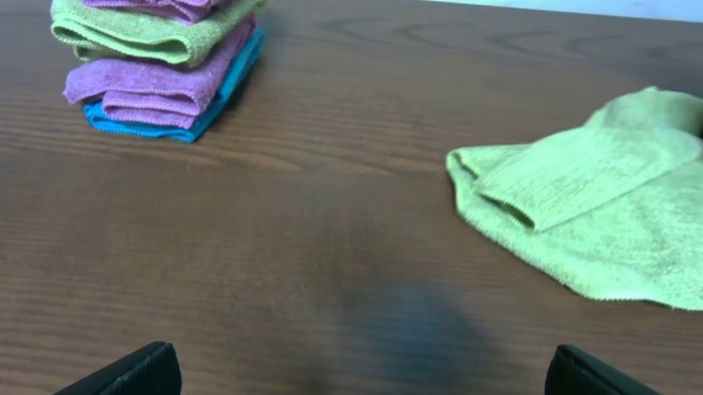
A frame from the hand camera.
Operator: Please report the distance between the lens and the purple cloth at [152, 93]. In cm, please.
Robot: 30.1 cm
Operator: To aim at the purple cloth at [152, 93], where should the TCP go, across and up or down (cm)?
Robot: 15.7 cm left; 2.8 cm up
